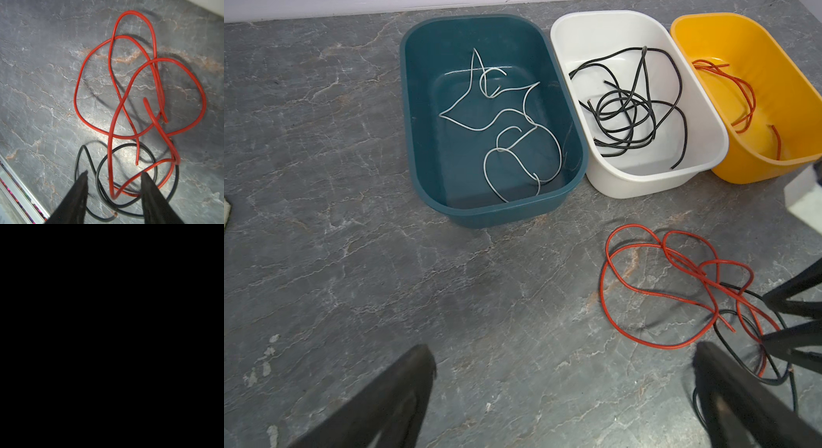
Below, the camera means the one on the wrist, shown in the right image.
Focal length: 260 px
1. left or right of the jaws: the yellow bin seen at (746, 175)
Right!
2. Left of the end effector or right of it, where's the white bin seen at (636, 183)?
The white bin seen at (636, 183)? right.
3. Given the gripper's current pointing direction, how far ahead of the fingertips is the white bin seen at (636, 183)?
Still 7.3 inches.
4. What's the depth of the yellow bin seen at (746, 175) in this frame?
About 12.5 inches from the camera.
